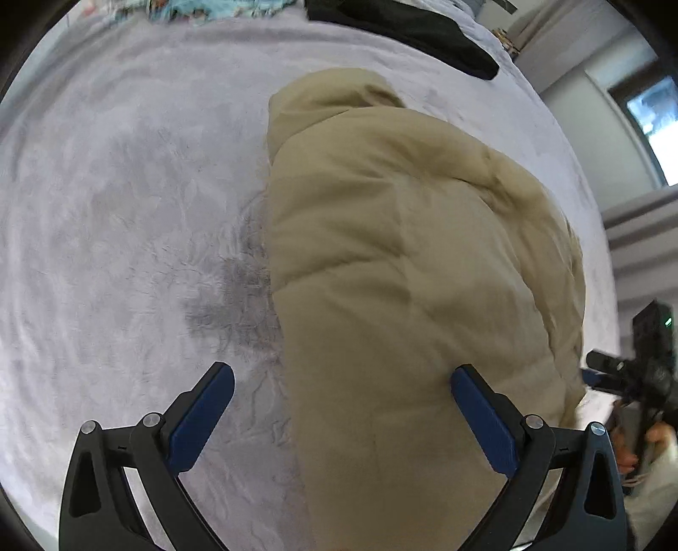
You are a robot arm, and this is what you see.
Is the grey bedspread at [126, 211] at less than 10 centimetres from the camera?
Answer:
no
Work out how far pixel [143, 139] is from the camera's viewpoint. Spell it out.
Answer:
nineteen centimetres
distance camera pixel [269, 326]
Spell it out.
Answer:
twenty centimetres
